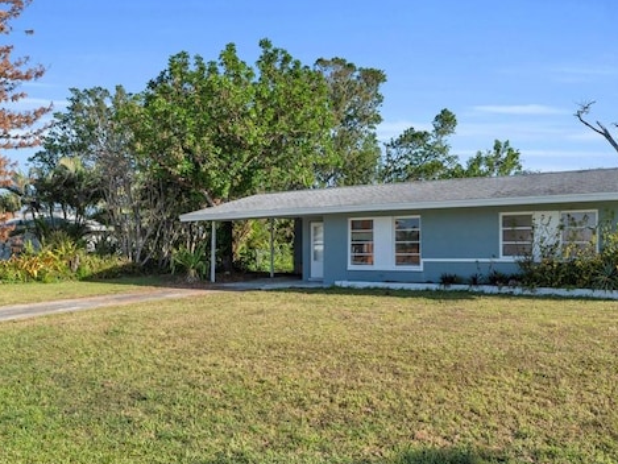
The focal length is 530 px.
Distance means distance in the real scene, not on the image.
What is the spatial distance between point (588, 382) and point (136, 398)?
4270mm

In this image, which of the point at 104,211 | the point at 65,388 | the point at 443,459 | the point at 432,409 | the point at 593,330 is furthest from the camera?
the point at 104,211

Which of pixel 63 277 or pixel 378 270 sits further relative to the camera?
pixel 63 277

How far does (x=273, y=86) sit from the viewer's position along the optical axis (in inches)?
887

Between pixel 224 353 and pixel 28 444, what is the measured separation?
2.61m

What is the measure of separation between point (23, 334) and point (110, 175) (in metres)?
14.0

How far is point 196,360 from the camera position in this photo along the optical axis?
6258 mm

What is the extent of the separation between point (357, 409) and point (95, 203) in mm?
20561

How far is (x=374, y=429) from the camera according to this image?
416cm

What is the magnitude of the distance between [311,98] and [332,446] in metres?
19.9

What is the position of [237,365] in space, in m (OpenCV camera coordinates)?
(-0.78, 1.48, 5.96)

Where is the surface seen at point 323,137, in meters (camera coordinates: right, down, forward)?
(0.65, -4.03, 22.90)

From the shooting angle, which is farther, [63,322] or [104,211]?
[104,211]

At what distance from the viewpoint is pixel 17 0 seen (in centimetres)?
1815

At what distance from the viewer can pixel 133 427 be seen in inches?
173

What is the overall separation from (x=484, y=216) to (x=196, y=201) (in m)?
12.7

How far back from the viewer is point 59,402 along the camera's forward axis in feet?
16.6

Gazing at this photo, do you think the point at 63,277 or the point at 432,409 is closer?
the point at 432,409

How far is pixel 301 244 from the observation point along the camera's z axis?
2066 cm

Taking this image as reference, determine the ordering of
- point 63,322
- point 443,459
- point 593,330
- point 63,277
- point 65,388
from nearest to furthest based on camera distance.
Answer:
point 443,459
point 65,388
point 593,330
point 63,322
point 63,277

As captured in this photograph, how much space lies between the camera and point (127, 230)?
21.2m

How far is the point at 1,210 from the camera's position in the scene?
2204 cm

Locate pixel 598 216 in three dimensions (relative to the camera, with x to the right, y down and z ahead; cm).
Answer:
(673, -35, 1193)
